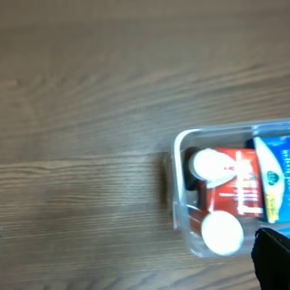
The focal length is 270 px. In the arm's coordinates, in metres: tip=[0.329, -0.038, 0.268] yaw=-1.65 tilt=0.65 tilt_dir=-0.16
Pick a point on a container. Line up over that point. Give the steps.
Container: at (180, 150)
Where the gripper would land: (112, 206)
Gap right in the picture: about 0.069 m
Gap up in the picture: about 0.062 m
Picture right, in the arm's axes = (cos(yaw), sin(yaw)) = (cos(-1.65), sin(-1.65)) = (-0.079, -0.997)
Picture up, in the arm's axes = (-sin(yaw), cos(yaw)) = (0.997, -0.079)
Move = gap right * picture right + gap up * picture up = 0.069 * (-0.079, -0.997) + 0.062 * (0.997, -0.079) = (0.056, -0.074) m
Target = tip + move = (0.329, -0.038) + (0.056, -0.074) = (0.385, -0.112) m
Distance to move = sqrt(0.056^2 + (-0.074)^2) = 0.093 m
Lined up before the move (within 0.02 m)? 0.093 >= 0.02, so no
